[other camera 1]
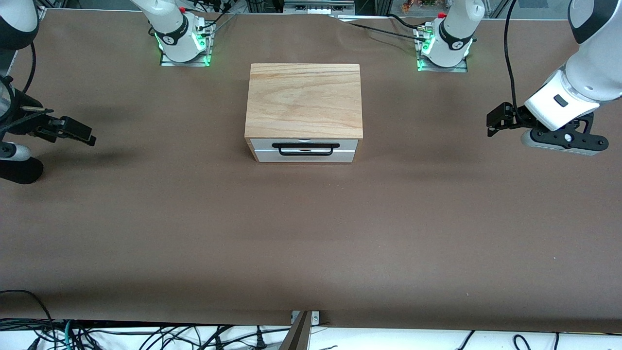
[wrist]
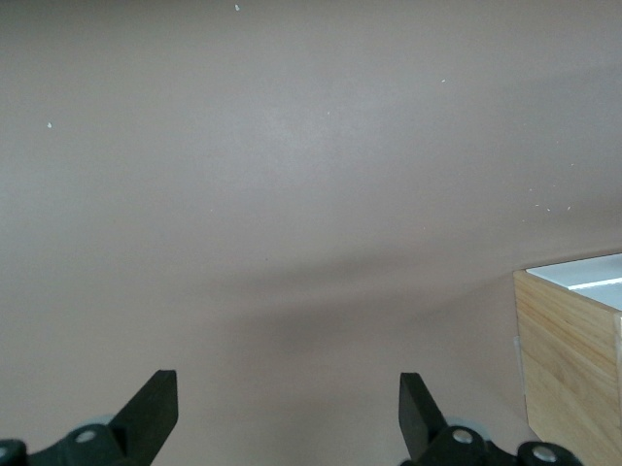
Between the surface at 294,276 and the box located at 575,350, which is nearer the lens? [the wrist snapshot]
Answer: the box located at 575,350
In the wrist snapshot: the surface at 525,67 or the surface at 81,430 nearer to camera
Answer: the surface at 81,430
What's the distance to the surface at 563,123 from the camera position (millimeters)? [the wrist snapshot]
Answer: 529 millimetres
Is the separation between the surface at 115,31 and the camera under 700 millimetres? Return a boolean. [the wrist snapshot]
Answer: true
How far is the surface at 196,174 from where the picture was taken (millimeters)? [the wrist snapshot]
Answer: 549 millimetres
